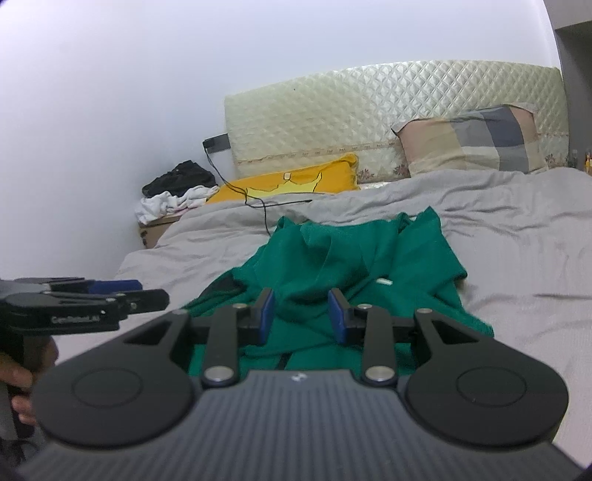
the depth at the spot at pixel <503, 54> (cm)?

Approximately 89.9cm.

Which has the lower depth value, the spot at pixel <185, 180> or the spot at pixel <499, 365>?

The closer one is the spot at pixel <499, 365>.

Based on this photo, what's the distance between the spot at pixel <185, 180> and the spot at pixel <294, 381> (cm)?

About 157.9cm.

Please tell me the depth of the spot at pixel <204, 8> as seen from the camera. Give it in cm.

The depth is 117.3cm.

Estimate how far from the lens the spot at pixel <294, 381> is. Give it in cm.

About 5.6cm from the camera.

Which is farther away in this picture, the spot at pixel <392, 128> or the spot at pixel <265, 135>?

Farther: the spot at pixel <265, 135>

